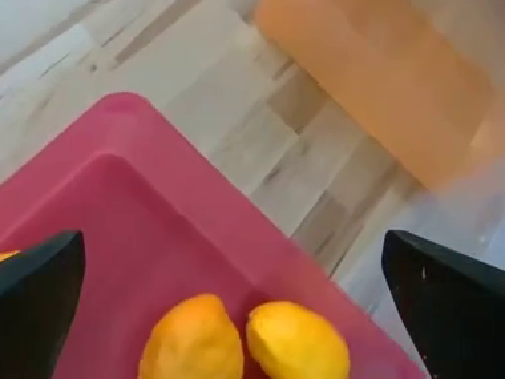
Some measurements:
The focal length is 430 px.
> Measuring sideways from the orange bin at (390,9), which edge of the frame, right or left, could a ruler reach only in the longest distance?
left
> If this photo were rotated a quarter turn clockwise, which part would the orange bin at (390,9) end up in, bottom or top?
bottom
